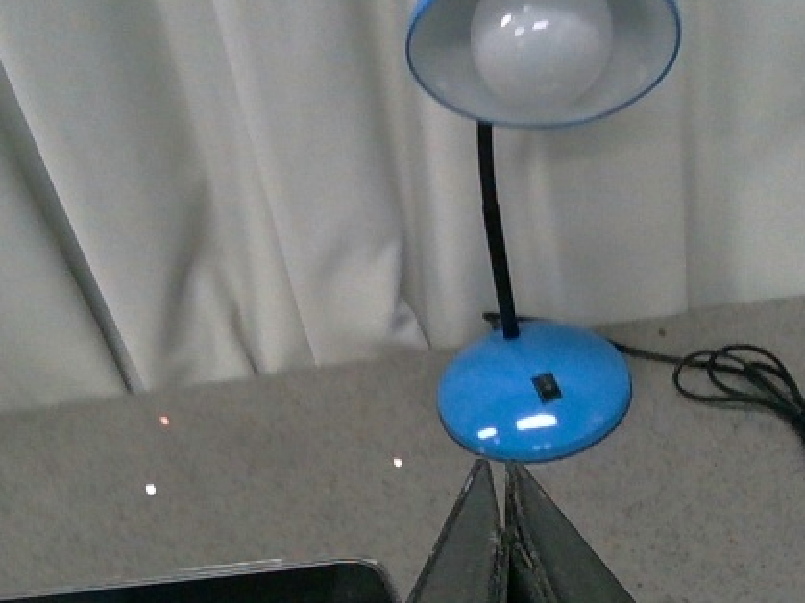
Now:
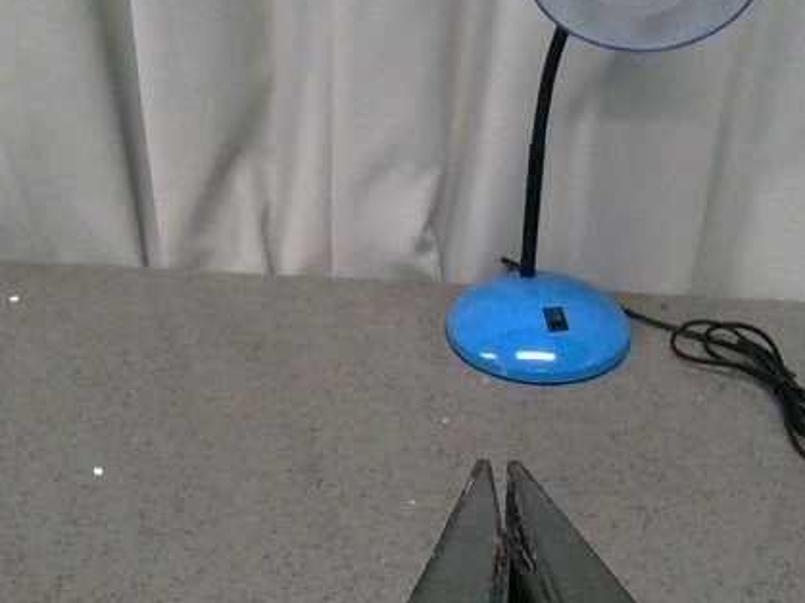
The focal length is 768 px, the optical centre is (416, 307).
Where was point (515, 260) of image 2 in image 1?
[498, 316]
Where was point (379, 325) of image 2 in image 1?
[370, 418]
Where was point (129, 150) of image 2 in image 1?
[82, 284]
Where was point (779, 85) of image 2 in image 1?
[736, 82]
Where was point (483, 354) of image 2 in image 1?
[480, 432]
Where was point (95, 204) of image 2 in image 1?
[61, 345]
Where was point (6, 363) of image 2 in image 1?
[4, 542]
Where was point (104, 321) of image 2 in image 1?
[95, 469]
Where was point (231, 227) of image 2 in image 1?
[203, 336]
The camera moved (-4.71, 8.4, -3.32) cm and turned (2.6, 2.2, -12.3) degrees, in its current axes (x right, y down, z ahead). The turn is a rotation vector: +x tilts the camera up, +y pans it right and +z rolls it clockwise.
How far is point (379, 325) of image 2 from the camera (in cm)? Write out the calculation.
Match in image 1: (370, 418)
Lens distortion: small
Without the rotation = (370, 418) rotated by (-2.6, -2.2, 12.3) degrees = (313, 438)
Shift in y = 438 − 325 = 113 px
Pixels from centre = 438 − 307 = 131 px
Depth = (focal length × move down − pixels from centre × move ahead) ÷ shift = (768 × 8.4 − 131 × (-3.32)) ÷ 113 = (6451.2 − (-434.92)) ÷ 113 = 6886.12 ÷ 113 = 60.9 cm
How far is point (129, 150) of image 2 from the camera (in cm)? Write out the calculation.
Match in image 1: (82, 284)
Lens distortion: small
Without the rotation = (82, 284) rotated by (-2.6, -2.2, 12.3) degrees = (57, 244)
Shift in y = 244 − 150 = 94 px
Pixels from centre = 244 − 307 = -63 px
Depth = (focal length × move down − pixels from centre × move ahead) ÷ shift = (768 × 8.4 − (-63) × (-3.32)) ÷ 94 = (6451.2 − 209.16) ÷ 94 = 6242.04 ÷ 94 = 66.4 cm
